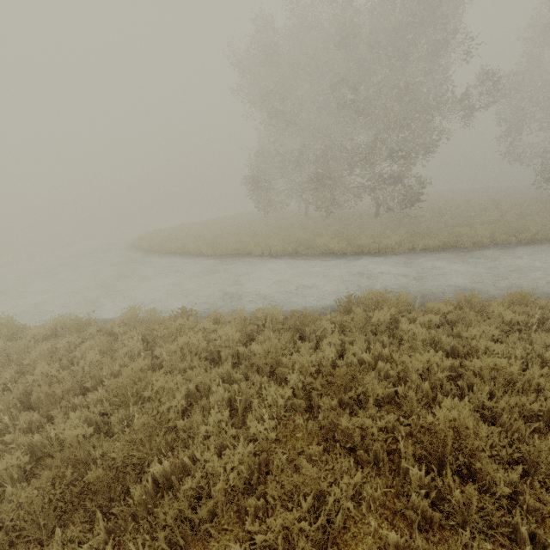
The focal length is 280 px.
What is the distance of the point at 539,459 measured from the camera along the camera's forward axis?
9.80 feet

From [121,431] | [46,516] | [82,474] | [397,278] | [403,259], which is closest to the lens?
[46,516]

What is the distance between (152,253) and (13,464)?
53.1 ft

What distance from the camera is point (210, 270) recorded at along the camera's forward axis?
13375 millimetres

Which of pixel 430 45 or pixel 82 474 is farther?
pixel 430 45

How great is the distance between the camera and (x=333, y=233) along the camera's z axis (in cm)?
1730

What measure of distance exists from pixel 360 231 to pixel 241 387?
1479 cm

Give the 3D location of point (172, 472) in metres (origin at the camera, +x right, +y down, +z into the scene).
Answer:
(-1.25, 2.40, 3.35)

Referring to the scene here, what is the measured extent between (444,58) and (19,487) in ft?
82.5

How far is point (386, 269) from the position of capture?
1091 centimetres

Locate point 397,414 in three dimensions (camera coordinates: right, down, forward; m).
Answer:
(1.80, 2.05, 4.04)

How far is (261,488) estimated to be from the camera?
3035mm

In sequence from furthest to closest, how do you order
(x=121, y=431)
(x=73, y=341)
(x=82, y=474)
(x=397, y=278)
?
(x=397, y=278)
(x=73, y=341)
(x=121, y=431)
(x=82, y=474)

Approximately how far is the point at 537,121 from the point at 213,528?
32.4 m

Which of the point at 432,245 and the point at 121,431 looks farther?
the point at 432,245

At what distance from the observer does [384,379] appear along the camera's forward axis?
4.59 meters

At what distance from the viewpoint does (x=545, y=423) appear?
365cm

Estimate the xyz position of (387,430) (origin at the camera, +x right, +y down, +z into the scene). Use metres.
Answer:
(1.55, 2.14, 3.80)

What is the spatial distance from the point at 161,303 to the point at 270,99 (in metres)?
16.8

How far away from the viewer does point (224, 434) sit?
143 inches
